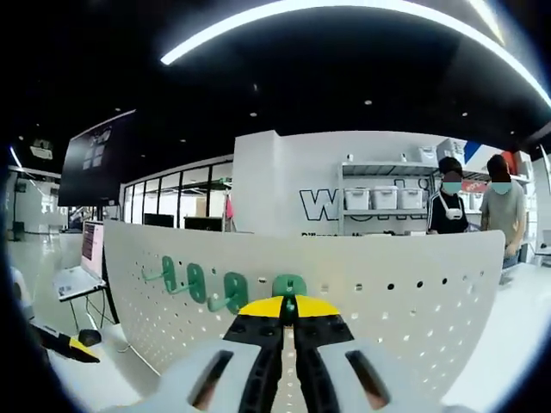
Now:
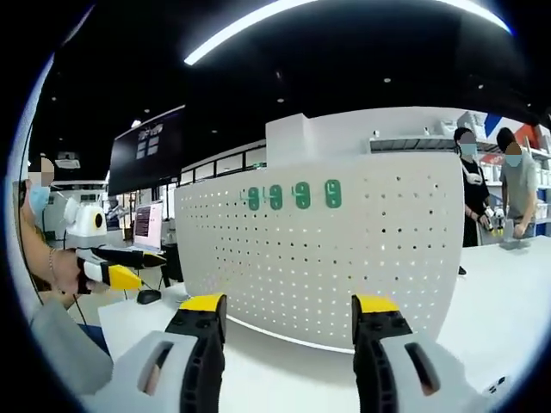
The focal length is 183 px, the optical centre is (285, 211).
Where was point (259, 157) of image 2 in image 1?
[226, 171]
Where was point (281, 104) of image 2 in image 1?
[253, 118]
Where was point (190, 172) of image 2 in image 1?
[156, 180]
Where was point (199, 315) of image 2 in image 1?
on the gripper
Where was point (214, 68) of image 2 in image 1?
[191, 72]
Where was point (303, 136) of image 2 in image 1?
[273, 155]
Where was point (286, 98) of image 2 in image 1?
[259, 112]
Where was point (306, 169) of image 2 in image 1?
[245, 249]
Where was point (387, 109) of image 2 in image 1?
[364, 132]
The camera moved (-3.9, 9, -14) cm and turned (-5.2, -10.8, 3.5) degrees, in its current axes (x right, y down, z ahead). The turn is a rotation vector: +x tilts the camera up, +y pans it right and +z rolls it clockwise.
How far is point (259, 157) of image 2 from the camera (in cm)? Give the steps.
Same point in image 1: (226, 171)
Lens distortion: small
Without the rotation = (226, 171) rotated by (5.2, 10.8, -3.5) degrees = (259, 158)
Shift in y = 158 − 157 = 1 px, too small to triangulate
Estimated depth ≈ 387.1 cm
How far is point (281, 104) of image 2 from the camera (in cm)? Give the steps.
Same point in image 1: (253, 118)
Lens distortion: too large to triangulate
Estimated depth ≈ 265.8 cm
